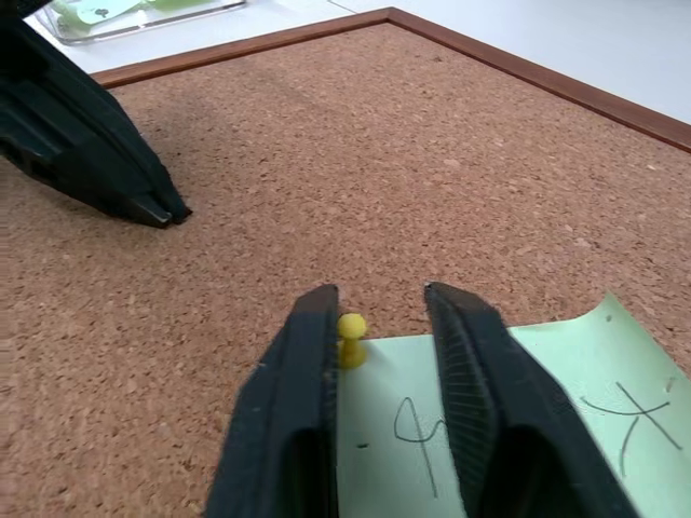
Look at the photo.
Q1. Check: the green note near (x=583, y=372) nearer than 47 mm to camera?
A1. No.

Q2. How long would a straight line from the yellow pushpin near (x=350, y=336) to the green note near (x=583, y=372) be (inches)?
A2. Approx. 2.2 in.

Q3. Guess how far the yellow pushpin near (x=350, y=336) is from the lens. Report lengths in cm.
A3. Approx. 9.5 cm.

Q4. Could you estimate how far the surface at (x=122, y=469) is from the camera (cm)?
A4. Approx. 8.6 cm.

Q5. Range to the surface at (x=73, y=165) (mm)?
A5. Approx. 121 mm.

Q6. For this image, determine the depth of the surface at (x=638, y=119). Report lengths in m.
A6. Approx. 0.185 m.

